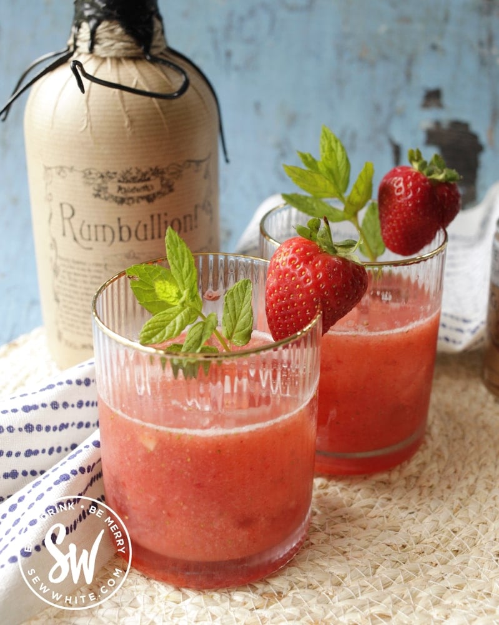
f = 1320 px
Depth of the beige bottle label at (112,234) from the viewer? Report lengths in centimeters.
About 59.9 centimeters from the camera.
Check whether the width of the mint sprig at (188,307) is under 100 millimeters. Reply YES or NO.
YES
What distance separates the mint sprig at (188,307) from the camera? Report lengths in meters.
That's 0.467 meters.
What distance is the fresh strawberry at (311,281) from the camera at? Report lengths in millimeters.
The depth is 459 millimeters.
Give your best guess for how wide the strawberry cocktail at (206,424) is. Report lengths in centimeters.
About 7.6 centimeters across.
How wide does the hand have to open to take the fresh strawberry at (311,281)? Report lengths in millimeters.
Best guess: 42 millimeters.
